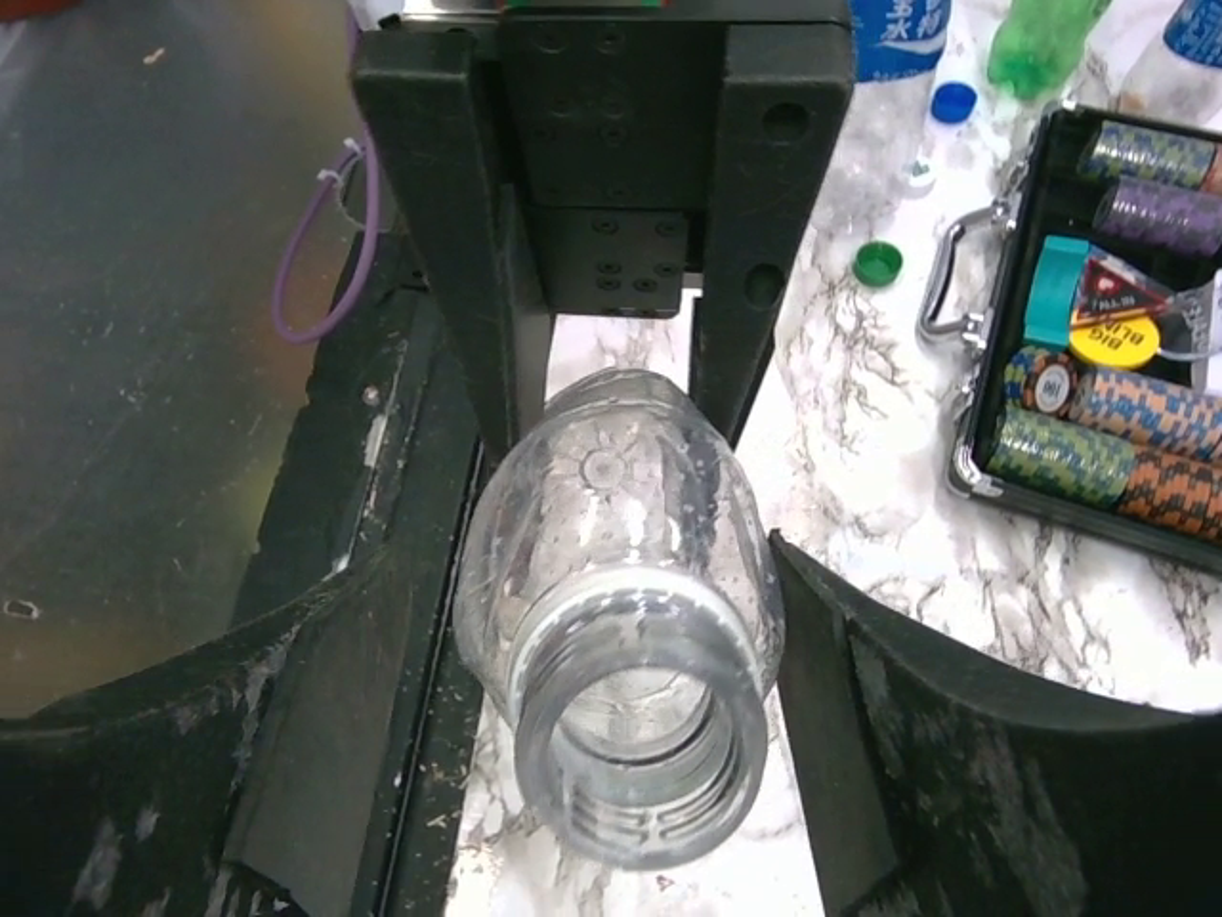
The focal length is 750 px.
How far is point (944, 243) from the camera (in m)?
0.502
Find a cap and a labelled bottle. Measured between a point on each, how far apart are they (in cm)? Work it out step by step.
Cap: pixel (881, 262), depth: about 50.3 cm
Labelled bottle: pixel (1037, 48), depth: about 52.1 cm
Difference across the image: about 19.6 cm
Depth difference = 52.1 - 50.3 = 1.8 cm
Distance = sqrt(difference across the image^2 + depth difference^2) = sqrt(19.6^2 + 1.8^2) = 19.7 cm
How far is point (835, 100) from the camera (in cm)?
11.9
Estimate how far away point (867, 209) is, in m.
0.526
